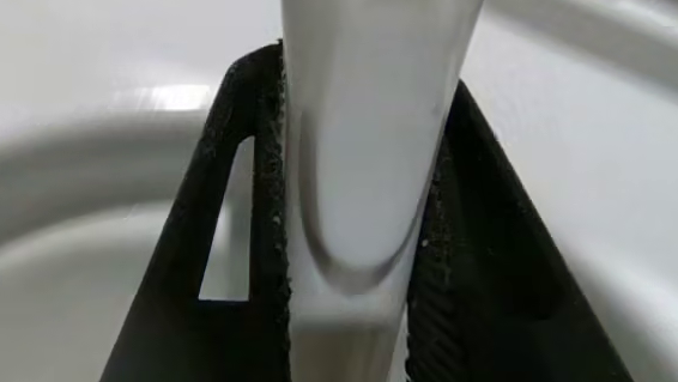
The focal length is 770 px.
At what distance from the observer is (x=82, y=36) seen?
19.8 cm

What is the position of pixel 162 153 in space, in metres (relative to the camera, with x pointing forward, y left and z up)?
(0.213, 0.050, 0.011)

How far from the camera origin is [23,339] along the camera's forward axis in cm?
26.0

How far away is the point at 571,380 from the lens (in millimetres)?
78

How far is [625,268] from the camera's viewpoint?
202 millimetres

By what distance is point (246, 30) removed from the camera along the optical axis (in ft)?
0.68

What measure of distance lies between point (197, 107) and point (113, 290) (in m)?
0.10

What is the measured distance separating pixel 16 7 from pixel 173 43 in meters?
0.04

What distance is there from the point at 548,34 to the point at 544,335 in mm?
151

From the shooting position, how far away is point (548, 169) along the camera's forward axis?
0.21m

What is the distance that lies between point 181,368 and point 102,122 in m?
0.13

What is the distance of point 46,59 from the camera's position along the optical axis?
0.20m

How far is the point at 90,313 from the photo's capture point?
26.8 centimetres

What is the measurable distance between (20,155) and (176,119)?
0.04 meters

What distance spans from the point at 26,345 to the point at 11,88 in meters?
0.11

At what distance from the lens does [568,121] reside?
212 millimetres

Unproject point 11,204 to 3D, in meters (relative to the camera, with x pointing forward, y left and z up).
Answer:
(0.213, 0.094, -0.004)

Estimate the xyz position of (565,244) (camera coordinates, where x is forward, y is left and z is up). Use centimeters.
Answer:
(20.2, -5.6, -1.3)
